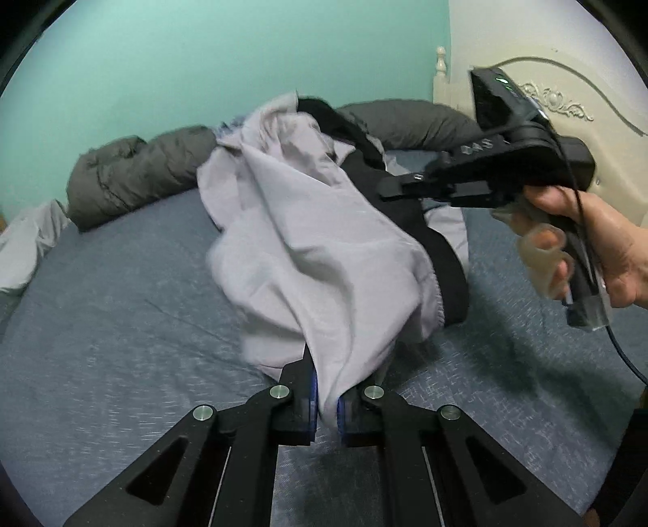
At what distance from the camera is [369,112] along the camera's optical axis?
2.702 feet

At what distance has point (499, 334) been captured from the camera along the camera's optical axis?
28.8 centimetres

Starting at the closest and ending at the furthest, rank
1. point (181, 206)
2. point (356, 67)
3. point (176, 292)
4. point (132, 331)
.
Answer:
point (132, 331)
point (176, 292)
point (181, 206)
point (356, 67)

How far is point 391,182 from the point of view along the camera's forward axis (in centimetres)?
19.8

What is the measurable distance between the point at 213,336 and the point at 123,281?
287 mm

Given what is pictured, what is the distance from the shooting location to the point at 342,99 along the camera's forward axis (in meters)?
1.010

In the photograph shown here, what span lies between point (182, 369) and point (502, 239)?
65.3 cm

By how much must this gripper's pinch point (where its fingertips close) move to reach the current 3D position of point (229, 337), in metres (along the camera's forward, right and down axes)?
(0.171, -0.124, 0.046)

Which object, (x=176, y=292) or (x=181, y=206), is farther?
(x=181, y=206)

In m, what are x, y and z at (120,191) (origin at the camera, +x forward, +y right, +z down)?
(0.552, -0.641, -0.263)

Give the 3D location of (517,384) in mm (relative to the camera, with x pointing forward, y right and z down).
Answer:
(226, 249, 140)

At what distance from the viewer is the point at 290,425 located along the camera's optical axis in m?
0.067

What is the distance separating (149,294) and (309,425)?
1.392ft

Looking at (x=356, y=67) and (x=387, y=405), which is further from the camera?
(x=356, y=67)

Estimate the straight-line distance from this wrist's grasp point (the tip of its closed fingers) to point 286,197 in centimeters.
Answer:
8.9

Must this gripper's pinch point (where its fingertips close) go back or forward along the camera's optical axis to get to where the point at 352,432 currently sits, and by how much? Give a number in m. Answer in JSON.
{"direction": "back", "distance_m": 0.063}

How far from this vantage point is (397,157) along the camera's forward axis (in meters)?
0.816

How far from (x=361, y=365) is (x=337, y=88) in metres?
1.289

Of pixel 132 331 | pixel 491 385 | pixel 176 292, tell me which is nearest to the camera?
pixel 491 385

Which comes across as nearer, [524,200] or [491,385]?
[524,200]

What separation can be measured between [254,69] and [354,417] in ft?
4.044

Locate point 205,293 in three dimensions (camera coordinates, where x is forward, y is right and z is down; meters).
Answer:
(0.362, -0.188, 0.028)

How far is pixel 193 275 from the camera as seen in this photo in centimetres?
39.6

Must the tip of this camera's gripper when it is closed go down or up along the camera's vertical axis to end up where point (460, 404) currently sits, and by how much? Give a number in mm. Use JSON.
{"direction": "down", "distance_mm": 110}

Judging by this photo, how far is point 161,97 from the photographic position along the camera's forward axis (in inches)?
27.16

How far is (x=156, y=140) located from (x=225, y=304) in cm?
74.4

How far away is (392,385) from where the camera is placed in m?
0.252
